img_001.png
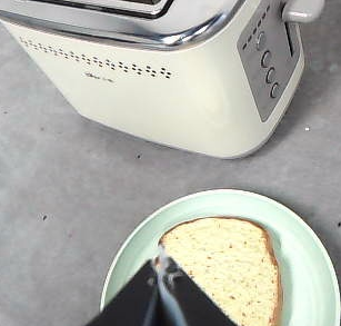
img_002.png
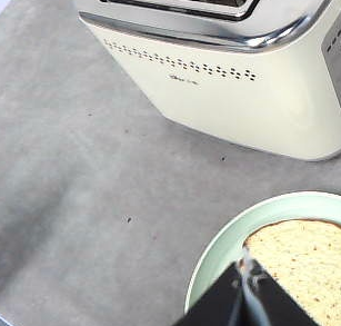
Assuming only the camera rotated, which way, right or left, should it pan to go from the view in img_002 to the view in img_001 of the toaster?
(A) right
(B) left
A

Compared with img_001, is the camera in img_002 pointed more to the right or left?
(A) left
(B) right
A

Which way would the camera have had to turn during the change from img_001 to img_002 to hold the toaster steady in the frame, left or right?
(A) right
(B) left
A

